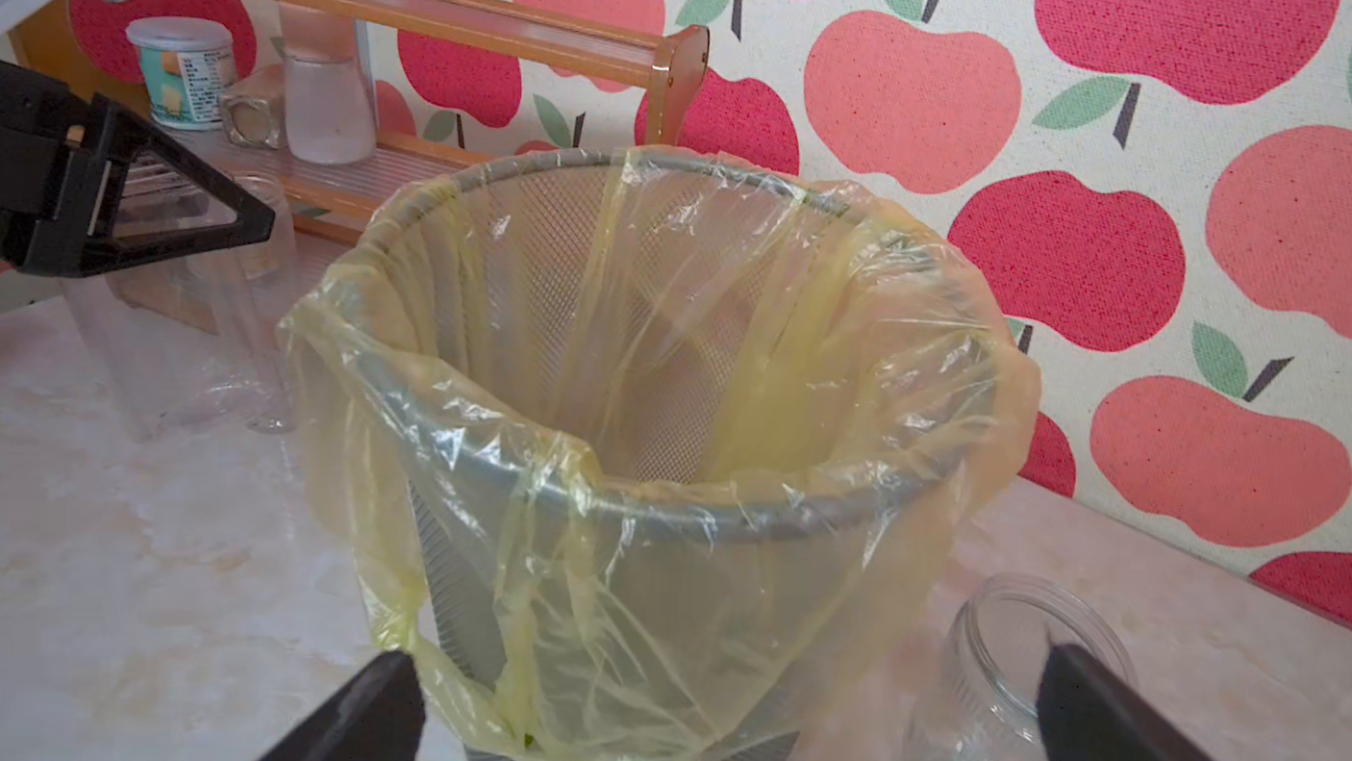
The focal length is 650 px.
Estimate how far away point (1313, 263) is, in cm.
49.1
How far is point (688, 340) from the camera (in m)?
0.363
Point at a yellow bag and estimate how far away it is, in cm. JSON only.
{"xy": [669, 390], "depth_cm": 37.6}
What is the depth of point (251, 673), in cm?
36.1
